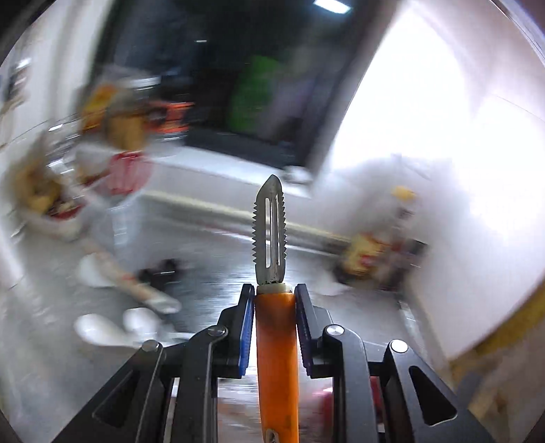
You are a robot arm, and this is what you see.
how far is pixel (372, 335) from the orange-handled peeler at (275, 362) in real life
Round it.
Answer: 15 in
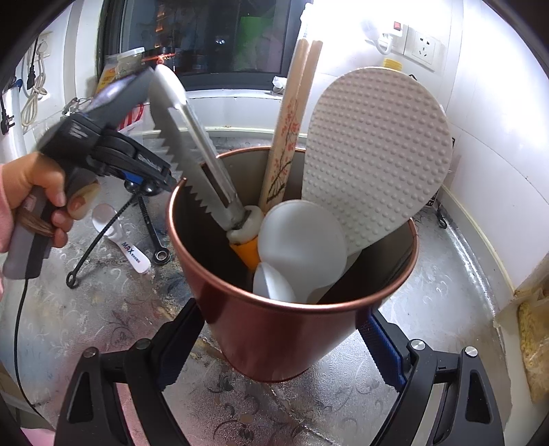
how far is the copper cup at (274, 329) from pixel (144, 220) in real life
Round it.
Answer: 10 in
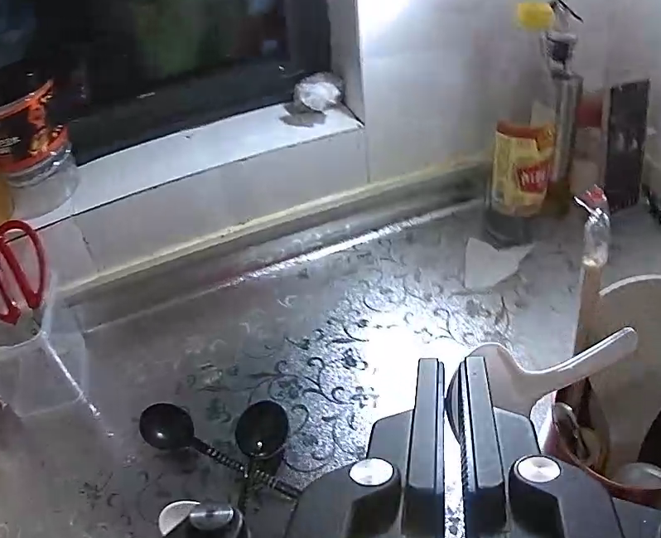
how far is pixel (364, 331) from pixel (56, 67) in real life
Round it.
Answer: 17 in
